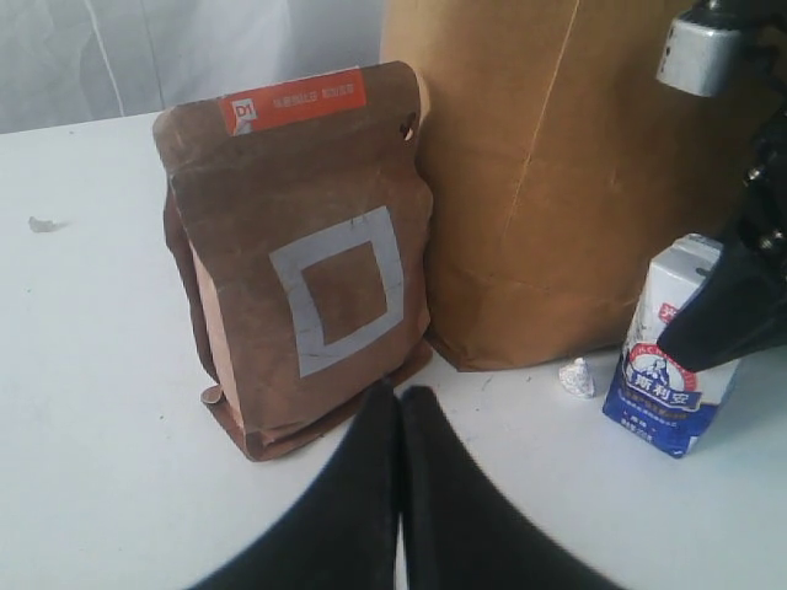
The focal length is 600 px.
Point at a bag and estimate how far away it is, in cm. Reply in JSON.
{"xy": [299, 205], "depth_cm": 24.8}
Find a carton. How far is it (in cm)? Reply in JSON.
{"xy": [668, 405], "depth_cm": 28.5}
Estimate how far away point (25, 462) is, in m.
0.284
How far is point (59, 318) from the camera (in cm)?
37.0
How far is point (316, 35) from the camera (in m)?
0.728
